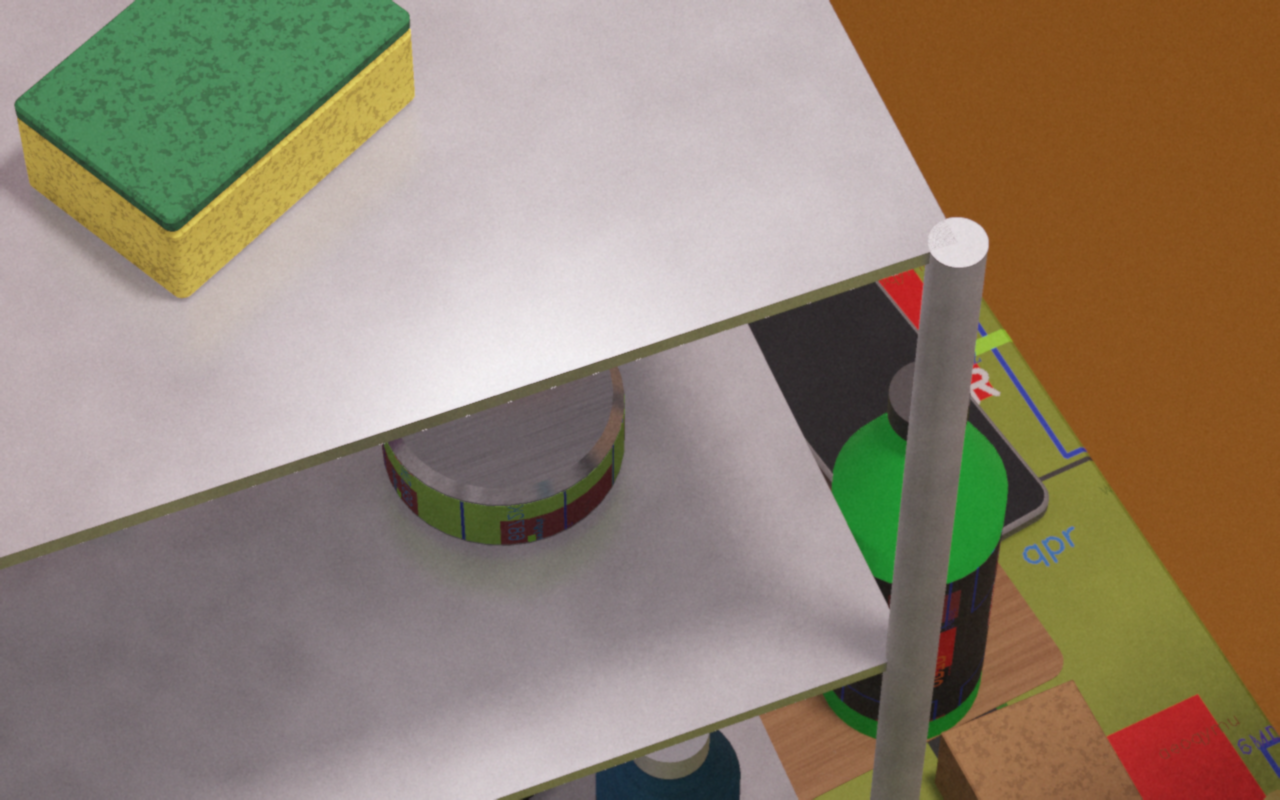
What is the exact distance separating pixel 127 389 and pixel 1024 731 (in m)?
0.556

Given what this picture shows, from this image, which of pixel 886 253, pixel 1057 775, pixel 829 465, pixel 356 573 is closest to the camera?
pixel 886 253

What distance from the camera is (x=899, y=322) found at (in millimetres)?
1827

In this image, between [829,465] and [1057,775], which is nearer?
[1057,775]

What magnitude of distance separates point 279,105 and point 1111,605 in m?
0.628

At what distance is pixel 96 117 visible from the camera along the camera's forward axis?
1.232 m

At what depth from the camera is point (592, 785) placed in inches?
67.20

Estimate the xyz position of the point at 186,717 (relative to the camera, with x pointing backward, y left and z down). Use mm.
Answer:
(-1447, 153, 107)

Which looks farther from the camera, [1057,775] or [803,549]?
[1057,775]

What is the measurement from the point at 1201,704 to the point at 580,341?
1.876 ft

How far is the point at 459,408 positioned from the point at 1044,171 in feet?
5.573

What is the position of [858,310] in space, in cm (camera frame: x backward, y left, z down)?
(-183.0, -9.3, -3.8)

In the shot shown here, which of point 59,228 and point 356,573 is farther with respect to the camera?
point 356,573

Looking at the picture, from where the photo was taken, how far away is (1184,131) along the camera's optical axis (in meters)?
2.906

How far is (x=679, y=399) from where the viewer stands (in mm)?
1517

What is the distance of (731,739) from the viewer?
1.719 m

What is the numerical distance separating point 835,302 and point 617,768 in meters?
0.308

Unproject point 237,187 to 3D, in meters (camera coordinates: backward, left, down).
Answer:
(-1.229, 0.115, -0.061)

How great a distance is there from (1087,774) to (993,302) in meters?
1.179

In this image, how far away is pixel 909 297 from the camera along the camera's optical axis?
1.844 m

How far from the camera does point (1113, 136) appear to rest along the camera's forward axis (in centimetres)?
290.3

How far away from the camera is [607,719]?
4.747 feet

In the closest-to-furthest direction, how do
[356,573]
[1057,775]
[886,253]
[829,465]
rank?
[886,253], [356,573], [1057,775], [829,465]
